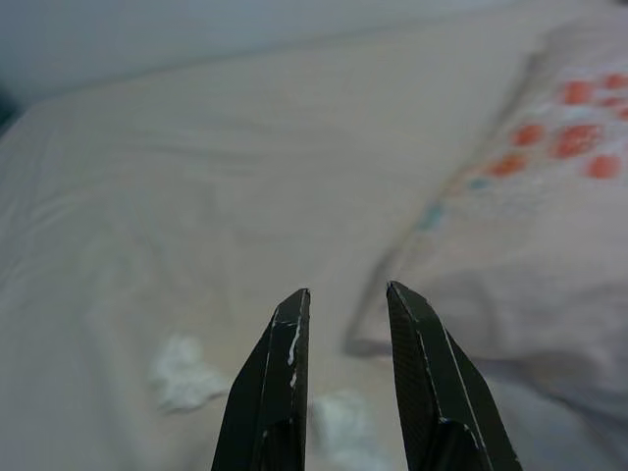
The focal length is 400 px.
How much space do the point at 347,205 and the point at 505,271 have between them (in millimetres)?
242

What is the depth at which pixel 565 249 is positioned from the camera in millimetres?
290

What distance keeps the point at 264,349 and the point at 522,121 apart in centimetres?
42.3

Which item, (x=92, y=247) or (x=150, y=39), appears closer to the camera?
(x=92, y=247)

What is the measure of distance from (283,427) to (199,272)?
0.411 metres

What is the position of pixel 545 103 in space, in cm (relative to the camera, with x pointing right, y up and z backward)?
(23.7, 13.6, -41.9)

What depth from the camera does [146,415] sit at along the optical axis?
346 millimetres

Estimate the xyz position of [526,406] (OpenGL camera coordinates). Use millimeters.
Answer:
(161, -133, -310)

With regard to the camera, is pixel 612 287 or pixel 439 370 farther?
pixel 612 287

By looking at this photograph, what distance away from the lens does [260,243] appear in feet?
1.577

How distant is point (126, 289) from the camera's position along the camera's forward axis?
45.0 centimetres

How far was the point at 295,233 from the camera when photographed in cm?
48.7

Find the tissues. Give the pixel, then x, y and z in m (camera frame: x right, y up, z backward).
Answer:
[182, 373], at (-0.120, -0.123, -0.355)

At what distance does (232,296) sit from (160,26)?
0.652 meters

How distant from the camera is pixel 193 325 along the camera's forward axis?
0.406 metres

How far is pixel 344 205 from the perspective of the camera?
0.509 meters

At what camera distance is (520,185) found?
0.344 meters

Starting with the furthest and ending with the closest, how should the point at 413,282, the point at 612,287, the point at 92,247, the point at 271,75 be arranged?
1. the point at 271,75
2. the point at 92,247
3. the point at 413,282
4. the point at 612,287
